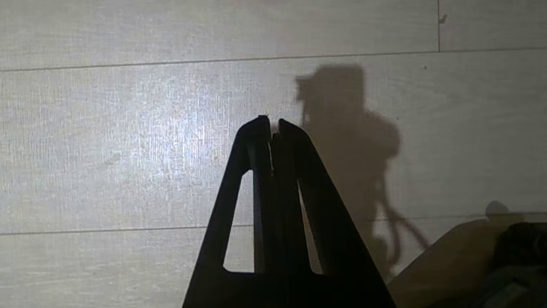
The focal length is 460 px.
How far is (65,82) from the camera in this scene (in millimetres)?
524

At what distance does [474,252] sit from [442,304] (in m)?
0.07

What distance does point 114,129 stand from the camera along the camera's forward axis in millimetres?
532

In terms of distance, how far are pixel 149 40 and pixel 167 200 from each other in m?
0.19

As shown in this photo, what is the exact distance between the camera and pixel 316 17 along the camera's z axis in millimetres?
541

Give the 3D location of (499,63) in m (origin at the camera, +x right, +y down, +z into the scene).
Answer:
(0.263, -0.106, 0.562)

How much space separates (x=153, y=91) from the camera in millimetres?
532

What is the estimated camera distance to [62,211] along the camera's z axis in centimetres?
53.5

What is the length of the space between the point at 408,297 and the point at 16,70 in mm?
544

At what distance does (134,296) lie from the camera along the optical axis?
549mm

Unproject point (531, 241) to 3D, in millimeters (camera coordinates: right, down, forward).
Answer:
(269, 92, 507)

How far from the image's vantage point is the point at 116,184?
53.7cm

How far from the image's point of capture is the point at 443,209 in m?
0.57

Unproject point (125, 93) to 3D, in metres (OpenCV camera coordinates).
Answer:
(-0.174, -0.072, 0.530)

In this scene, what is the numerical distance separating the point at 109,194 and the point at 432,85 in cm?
40.3

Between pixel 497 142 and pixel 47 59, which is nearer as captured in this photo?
pixel 47 59

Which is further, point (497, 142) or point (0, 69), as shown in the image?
point (497, 142)

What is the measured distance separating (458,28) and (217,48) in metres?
0.28

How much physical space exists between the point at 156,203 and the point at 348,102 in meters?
0.26

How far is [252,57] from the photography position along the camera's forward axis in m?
0.54
